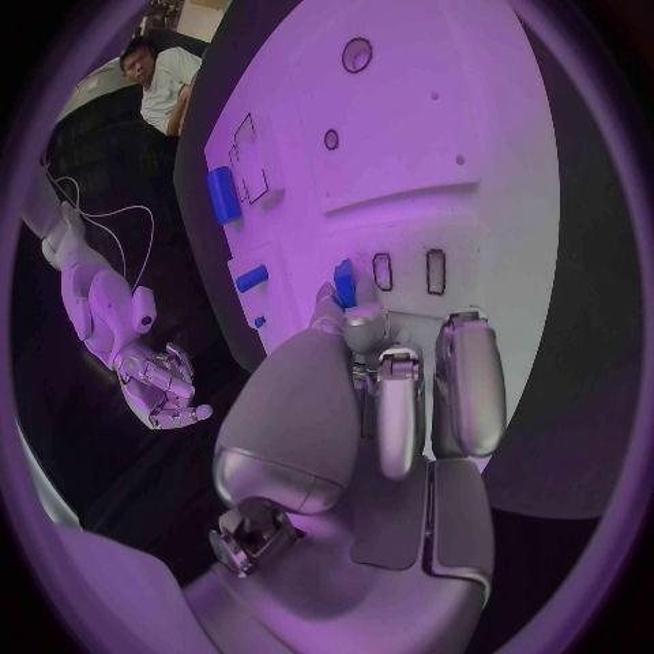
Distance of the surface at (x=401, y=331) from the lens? About 14.6 centimeters
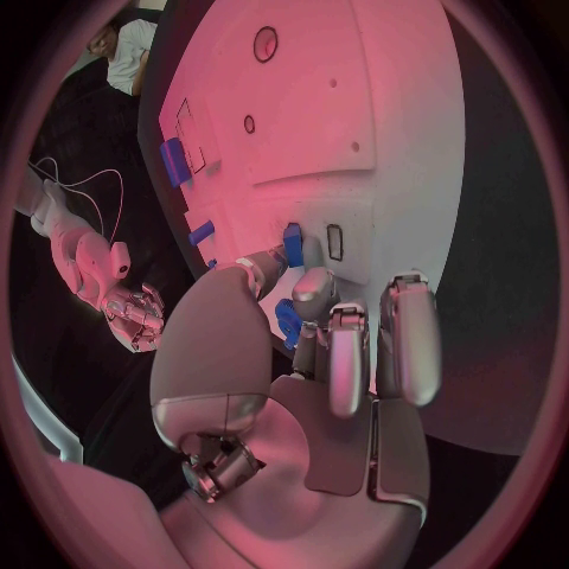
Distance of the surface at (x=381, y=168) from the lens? About 7.6 centimeters
